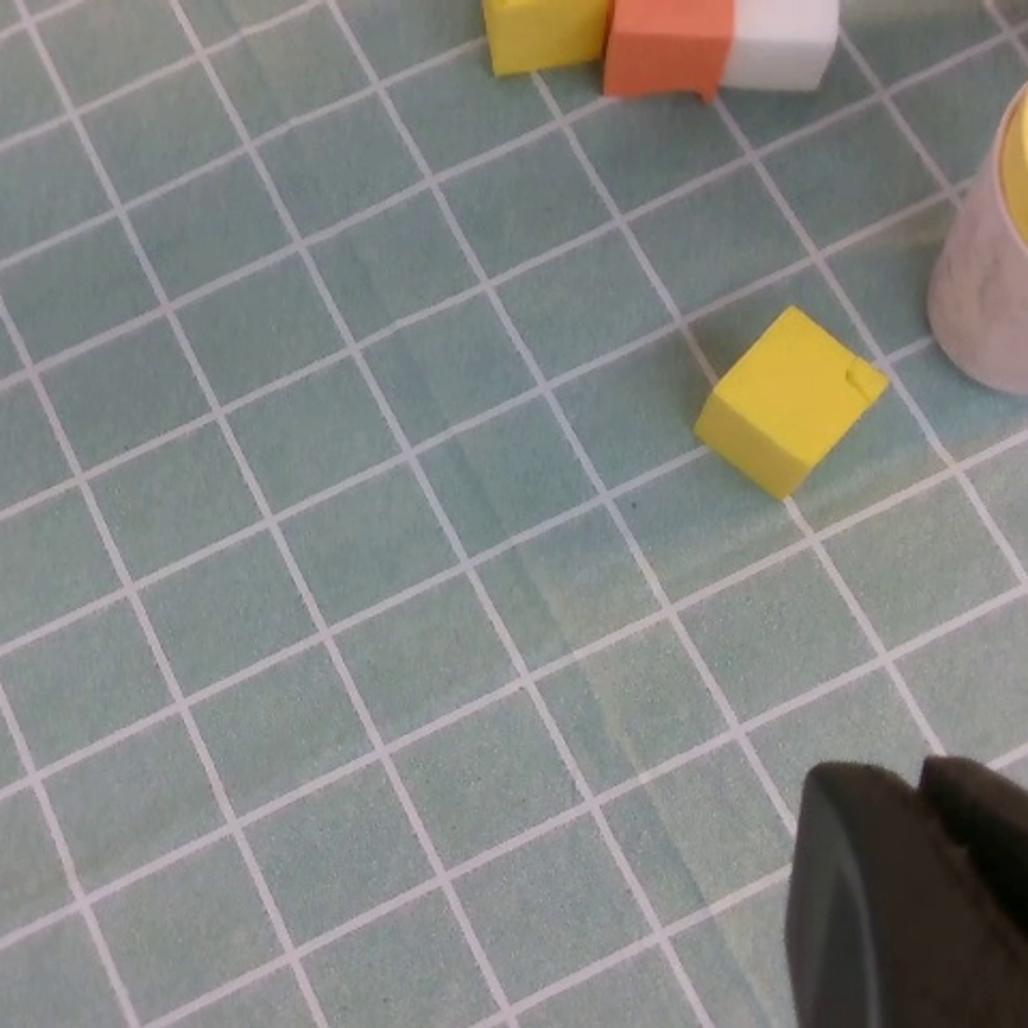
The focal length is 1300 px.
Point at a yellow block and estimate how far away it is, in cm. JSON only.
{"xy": [799, 390], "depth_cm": 36.7}
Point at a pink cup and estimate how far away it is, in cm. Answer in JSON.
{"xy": [1005, 320], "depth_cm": 35.4}
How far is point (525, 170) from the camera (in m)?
0.429
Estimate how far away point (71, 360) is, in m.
0.422
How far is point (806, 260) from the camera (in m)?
0.415
